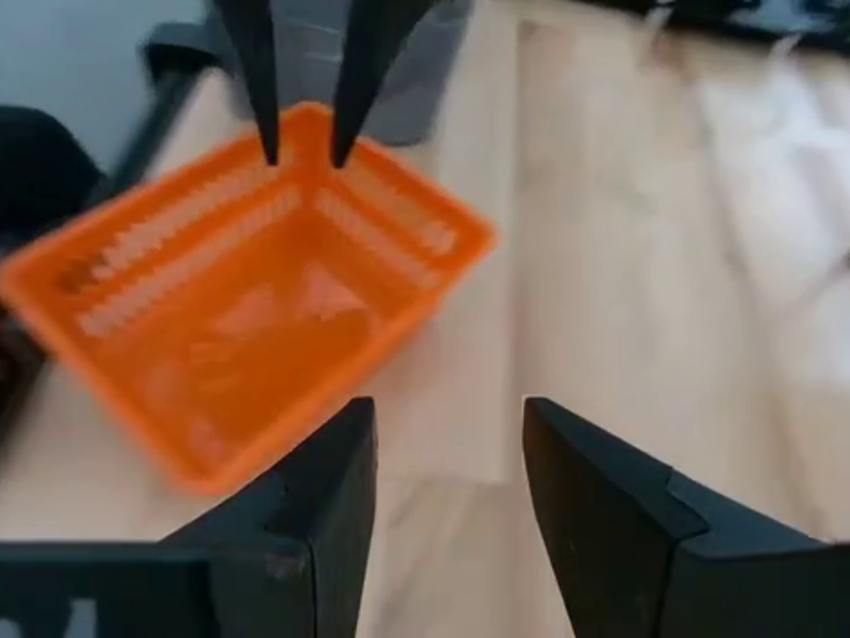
Camera view: the orange basket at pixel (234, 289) left or right of the gripper? Tell me briefly. Answer: That's left.
Is the gripper going to be short of the orange basket even after moving 3 inches in the direction it points? Answer: Yes.
